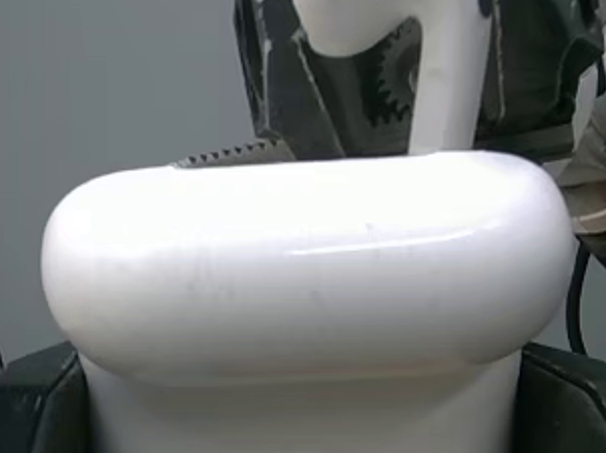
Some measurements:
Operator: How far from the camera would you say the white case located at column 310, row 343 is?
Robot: 7.2 centimeters.
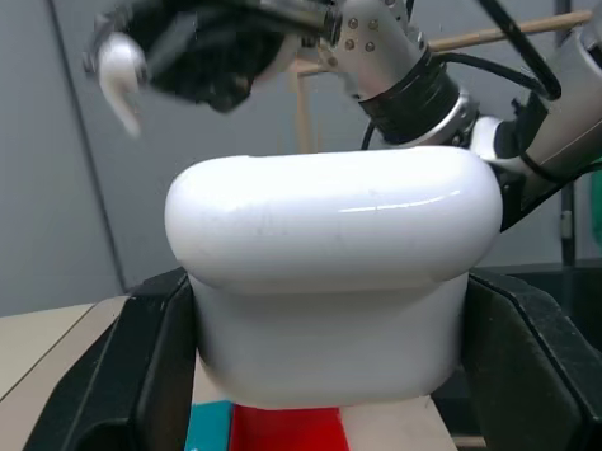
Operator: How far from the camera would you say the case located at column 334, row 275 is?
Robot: 7.6 centimeters.
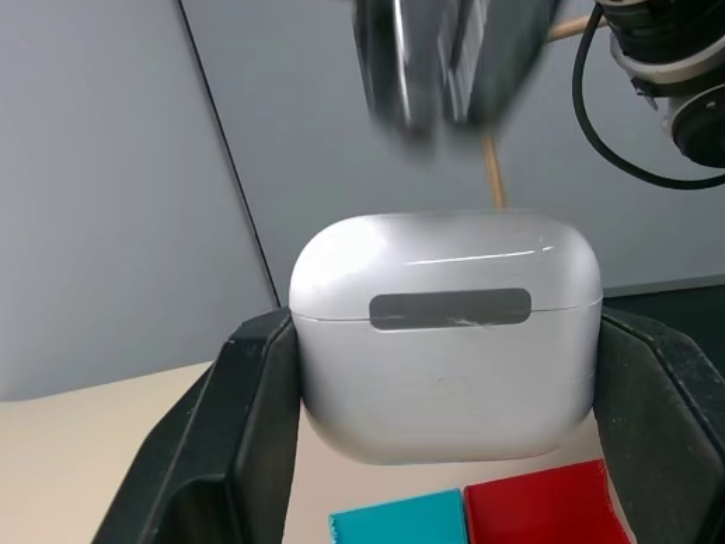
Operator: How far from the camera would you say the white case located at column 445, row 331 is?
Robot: 8.6 centimeters.
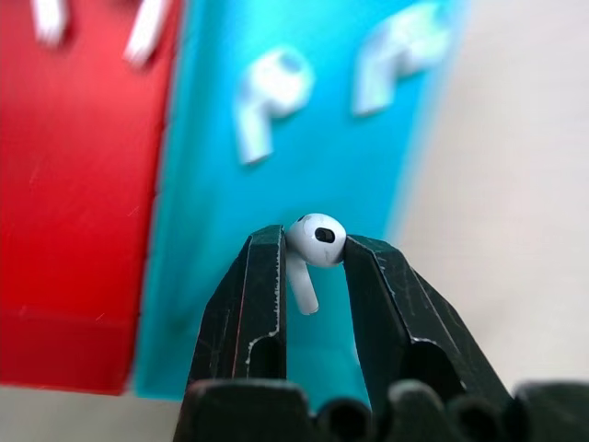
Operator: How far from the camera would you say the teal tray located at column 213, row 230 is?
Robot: 10.5 centimeters.
